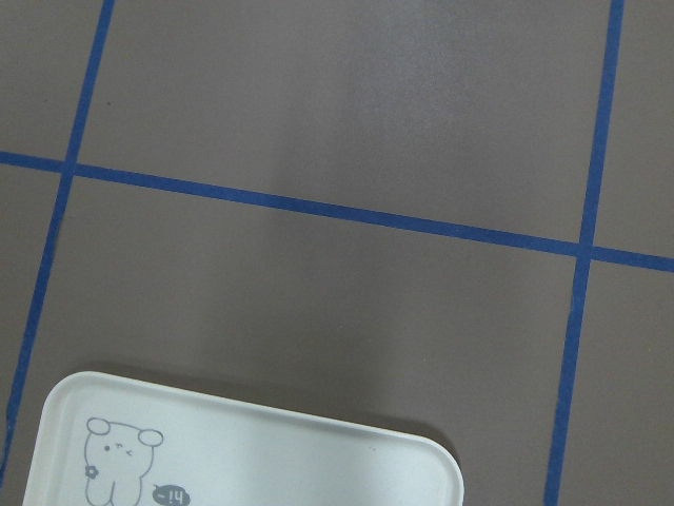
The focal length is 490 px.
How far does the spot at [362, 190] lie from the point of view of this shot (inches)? 15 inches
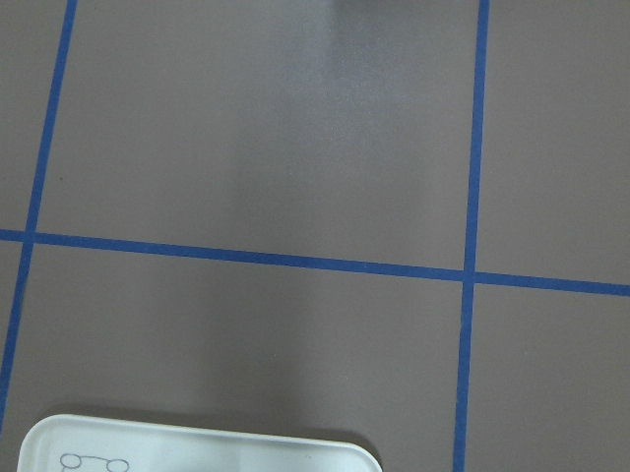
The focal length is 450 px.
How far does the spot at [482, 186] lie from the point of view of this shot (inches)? 17 inches
